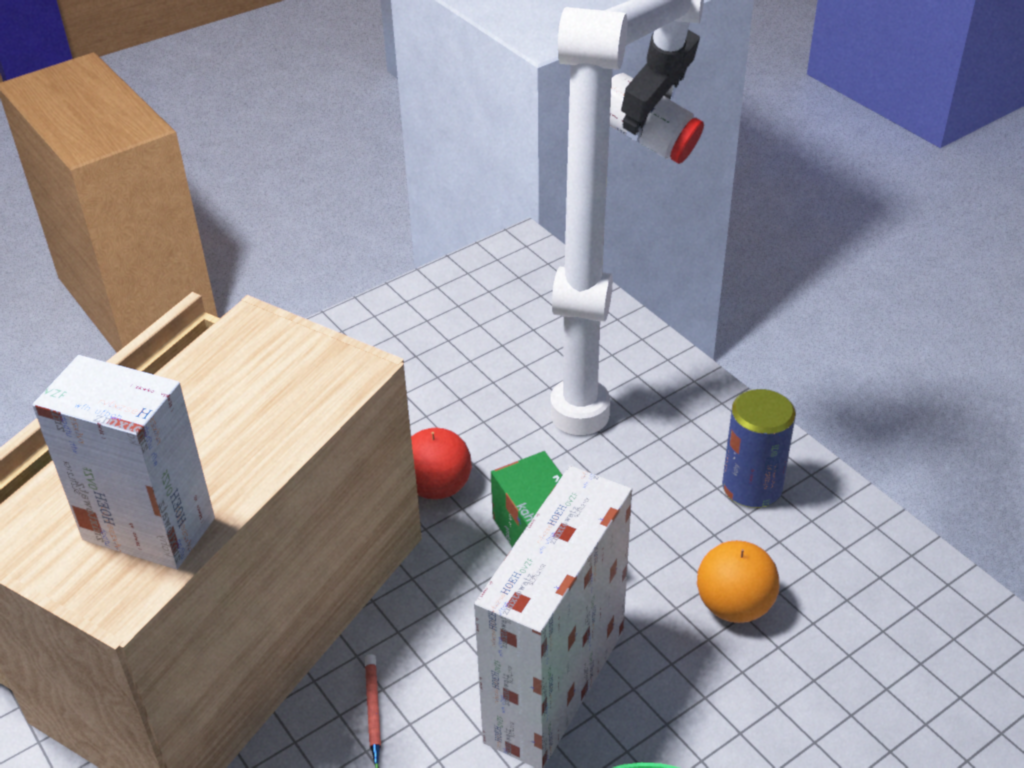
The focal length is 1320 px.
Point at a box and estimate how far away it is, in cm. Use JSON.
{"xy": [126, 460], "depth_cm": 98.2}
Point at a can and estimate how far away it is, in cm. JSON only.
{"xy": [758, 447], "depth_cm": 136.4}
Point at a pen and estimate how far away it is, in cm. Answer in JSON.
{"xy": [373, 707], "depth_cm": 124.4}
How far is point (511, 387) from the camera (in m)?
1.580
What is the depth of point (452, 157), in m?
2.408
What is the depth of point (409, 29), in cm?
233.7
